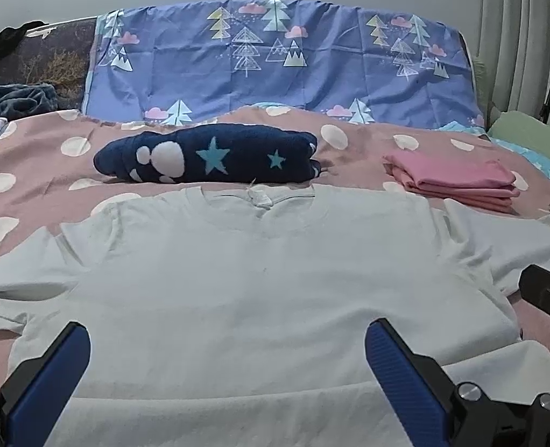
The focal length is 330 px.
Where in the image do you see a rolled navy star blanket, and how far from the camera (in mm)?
[207, 154], 477 mm

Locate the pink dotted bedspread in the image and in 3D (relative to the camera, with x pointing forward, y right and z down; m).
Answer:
(29, 170), at (0.504, -0.469, -0.107)

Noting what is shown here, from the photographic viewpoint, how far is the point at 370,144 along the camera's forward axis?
0.73 m

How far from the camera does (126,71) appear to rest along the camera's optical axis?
93.6 cm

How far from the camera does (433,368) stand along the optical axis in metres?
0.08

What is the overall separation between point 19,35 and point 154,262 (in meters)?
1.25

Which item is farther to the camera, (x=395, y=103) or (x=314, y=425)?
(x=395, y=103)

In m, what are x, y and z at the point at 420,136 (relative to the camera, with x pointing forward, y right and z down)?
(0.783, 0.382, -0.223)

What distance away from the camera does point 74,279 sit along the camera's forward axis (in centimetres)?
26.1

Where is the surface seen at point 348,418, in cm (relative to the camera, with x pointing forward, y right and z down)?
(17.8, 5.0, 12.0)

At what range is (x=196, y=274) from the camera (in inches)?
11.39

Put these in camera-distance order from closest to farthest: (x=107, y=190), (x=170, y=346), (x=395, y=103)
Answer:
1. (x=170, y=346)
2. (x=107, y=190)
3. (x=395, y=103)

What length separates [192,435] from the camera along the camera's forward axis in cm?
16.0

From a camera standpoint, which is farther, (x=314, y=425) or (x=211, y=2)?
(x=211, y=2)

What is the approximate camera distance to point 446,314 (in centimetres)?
25.9

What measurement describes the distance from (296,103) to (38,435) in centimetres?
108.1

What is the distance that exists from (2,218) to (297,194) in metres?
0.43

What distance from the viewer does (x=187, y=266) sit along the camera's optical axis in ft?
0.98

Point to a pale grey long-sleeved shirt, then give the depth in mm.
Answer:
(233, 288), 281 mm

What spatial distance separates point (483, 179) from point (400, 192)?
0.485ft
